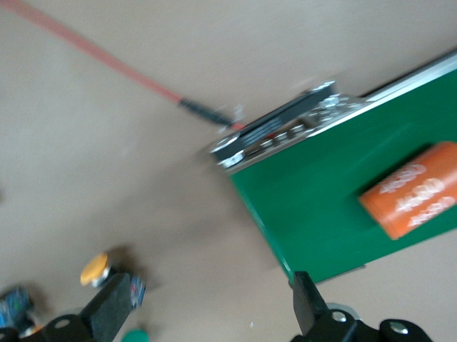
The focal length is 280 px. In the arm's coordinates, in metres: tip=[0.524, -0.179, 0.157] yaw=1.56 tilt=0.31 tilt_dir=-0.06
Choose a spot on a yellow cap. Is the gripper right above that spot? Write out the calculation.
Yellow cap: pixel (94, 269)
Where the gripper would land: (223, 173)
Offset right in the image ≈ -0.157 m
Offset up in the image ≈ -0.111 m
Image right, in the arm's axes = (cos(yaw), sin(yaw)) = (cos(1.56), sin(1.56)) = (0.011, 1.000)
Image up, in the arm's axes = (-sin(yaw), cos(yaw)) = (-1.000, 0.011)
Move = offset right × image right + offset up × image up = -0.157 × (0.011, 1.000) + (-0.111) × (-1.000, 0.011) = (0.109, -0.158) m
Goal = tip + move = (0.524, -0.179) + (0.109, -0.158) = (0.633, -0.337) m
Distance to move = √(0.109² + (-0.158)²) = 0.192 m
Lined up (within 0.02 m)? 0.192 ≥ 0.02, so no
